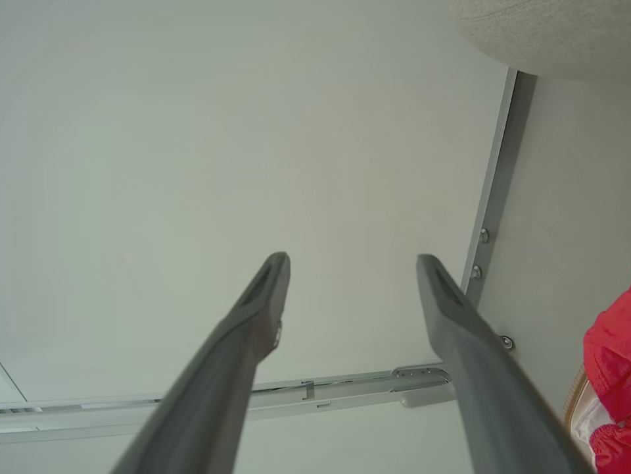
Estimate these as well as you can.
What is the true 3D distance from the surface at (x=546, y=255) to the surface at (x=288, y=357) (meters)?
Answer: 0.656 metres
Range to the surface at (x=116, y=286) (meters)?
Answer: 0.722 metres
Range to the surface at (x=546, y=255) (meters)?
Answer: 0.598 metres
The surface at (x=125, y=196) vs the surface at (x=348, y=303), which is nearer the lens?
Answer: the surface at (x=125, y=196)
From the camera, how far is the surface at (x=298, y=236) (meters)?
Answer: 0.707 metres
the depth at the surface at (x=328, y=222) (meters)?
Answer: 0.696 metres
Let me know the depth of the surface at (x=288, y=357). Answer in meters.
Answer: 0.866 metres
